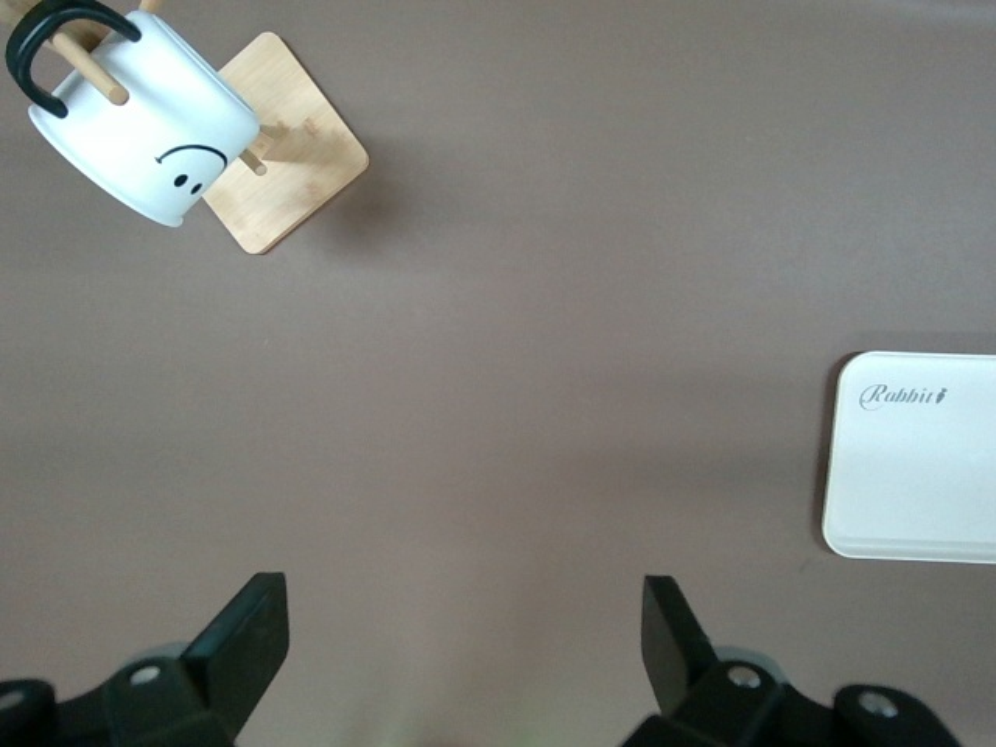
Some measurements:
wrist image vertical delta from the gripper axis to the cup (millimetres) = 177 up
lens-to-cup distance (millimetres) = 336
left/right shift for the cup (millimetres) = 184 to the left
